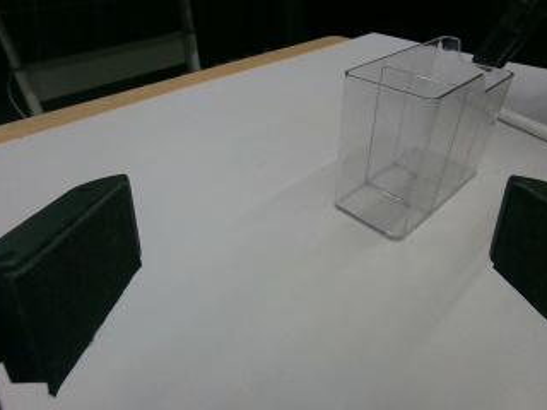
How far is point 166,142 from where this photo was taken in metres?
0.379

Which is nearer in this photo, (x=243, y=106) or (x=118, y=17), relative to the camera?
(x=243, y=106)

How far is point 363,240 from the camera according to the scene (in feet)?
0.843

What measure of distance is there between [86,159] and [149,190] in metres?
0.091

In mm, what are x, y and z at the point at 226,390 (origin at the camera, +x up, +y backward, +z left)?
(-89, -178, 22)

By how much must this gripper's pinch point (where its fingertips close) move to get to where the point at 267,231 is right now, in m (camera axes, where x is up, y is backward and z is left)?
(-0.017, -0.156, 0.018)

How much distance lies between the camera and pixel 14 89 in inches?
62.12

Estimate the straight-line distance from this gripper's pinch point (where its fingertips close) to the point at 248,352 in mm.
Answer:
114

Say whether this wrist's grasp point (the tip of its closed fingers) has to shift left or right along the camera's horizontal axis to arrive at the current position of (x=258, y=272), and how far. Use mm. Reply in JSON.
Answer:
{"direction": "left", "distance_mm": 23}

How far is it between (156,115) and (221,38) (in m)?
2.168

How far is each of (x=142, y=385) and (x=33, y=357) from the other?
137 millimetres

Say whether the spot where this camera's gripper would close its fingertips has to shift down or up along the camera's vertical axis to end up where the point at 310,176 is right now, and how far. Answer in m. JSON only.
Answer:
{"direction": "up", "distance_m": 0.026}

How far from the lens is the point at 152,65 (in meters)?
1.862

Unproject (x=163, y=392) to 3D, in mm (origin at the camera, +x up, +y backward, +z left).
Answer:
(-90, -179, 53)

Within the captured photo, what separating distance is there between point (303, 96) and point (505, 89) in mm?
246

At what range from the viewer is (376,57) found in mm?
581

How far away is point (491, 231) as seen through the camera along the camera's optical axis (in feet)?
0.842

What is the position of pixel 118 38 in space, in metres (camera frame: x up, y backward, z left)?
(0.836, -1.882, 0.774)

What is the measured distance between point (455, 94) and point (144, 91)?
464 mm

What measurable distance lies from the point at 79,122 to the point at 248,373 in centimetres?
36.1

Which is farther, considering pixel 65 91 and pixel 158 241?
pixel 65 91

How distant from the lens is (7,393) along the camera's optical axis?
18.2 cm

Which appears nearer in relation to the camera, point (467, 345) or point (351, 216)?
point (467, 345)

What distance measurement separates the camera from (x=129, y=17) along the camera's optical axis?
187.4 cm

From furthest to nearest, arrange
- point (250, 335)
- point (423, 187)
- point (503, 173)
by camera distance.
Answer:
point (503, 173), point (423, 187), point (250, 335)

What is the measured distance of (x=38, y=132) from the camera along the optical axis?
1.331ft

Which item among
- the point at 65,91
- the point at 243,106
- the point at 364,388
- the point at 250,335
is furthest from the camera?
the point at 65,91
